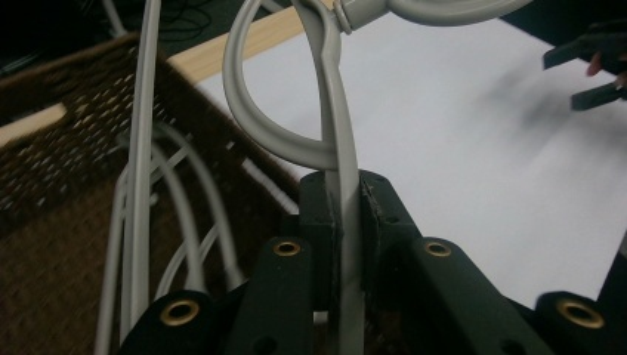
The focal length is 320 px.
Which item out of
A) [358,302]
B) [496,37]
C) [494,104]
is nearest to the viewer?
[358,302]

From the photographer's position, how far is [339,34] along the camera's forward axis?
5.08 inches

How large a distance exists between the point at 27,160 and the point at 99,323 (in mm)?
160

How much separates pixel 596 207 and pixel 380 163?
266 millimetres

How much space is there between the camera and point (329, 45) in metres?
0.121

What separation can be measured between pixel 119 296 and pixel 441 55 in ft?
1.801

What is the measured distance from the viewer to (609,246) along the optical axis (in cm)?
35.7

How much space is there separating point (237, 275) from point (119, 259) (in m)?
0.110

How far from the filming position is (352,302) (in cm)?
8.5

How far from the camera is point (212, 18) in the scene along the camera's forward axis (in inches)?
67.68

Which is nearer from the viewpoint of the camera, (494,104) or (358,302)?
(358,302)

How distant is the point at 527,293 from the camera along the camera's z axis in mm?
317

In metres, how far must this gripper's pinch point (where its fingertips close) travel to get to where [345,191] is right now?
0.019

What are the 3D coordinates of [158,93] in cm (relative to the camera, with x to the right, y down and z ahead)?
(-16.2, -8.8, 33.4)

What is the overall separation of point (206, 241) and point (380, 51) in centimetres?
40.4

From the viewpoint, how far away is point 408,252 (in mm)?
71

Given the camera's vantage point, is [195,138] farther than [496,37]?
No

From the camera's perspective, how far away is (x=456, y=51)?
1.772ft

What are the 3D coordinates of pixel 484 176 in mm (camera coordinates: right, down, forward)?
(210, -1, 393)

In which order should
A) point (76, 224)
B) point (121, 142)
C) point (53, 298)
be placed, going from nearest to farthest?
1. point (53, 298)
2. point (76, 224)
3. point (121, 142)

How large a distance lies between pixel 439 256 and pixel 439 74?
19.57 inches

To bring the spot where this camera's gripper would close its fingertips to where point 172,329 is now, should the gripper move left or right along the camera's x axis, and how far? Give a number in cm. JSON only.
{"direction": "left", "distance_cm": 3.3}

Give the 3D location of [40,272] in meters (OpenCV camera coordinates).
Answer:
(-0.234, 0.081, 0.272)

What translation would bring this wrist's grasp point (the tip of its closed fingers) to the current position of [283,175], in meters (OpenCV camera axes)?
(-0.031, -0.009, 0.109)

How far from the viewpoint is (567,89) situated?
19.95 inches

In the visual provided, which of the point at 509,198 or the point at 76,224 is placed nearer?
the point at 76,224

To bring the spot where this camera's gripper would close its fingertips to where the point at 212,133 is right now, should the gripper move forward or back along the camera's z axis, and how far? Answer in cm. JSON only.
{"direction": "forward", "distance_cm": 16.9}
